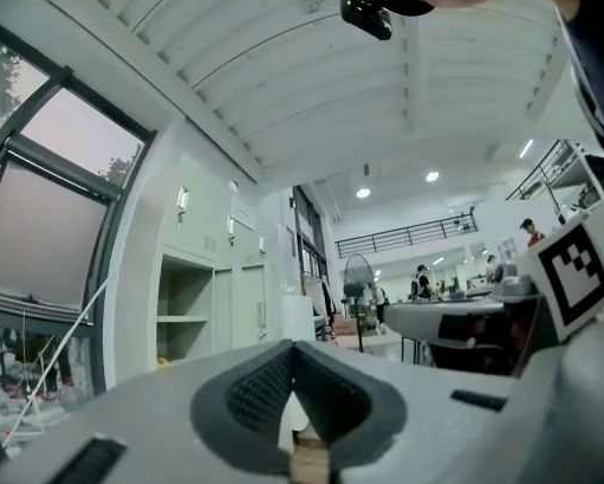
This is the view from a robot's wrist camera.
Which is farther away in this picture, the point at (x=189, y=185) or the point at (x=135, y=326)?
[A] the point at (x=135, y=326)
[B] the point at (x=189, y=185)
B
Please give distance of the open door seen at (x=253, y=305) from the point at (x=452, y=205).
[A] 207.8 cm
[B] 705.2 cm
[C] 1299.3 cm
[D] 382.8 cm
B
For this image, determine the depth of the open door seen at (x=253, y=305).
[A] 103.8 cm
[B] 63.1 cm
B
What's the z-distance of the point at (x=452, y=205) from the camera?
[A] 505.5 cm
[B] 247.2 cm
[C] 1033.4 cm
A
Along the viewing direction, how far away is the point at (x=447, y=192)?
[A] 515.7 cm
[B] 1497.2 cm
[C] 302.7 cm
[D] 878.7 cm
A
Please tell me the depth of the point at (x=313, y=360) as seen from the camera.
[A] 4.2 cm
[B] 1.2 cm
[C] 8.0 cm
[D] 2.3 cm
C
does the point at (x=227, y=342) sit further than 110 cm away from the lens
[A] No
[B] Yes
A
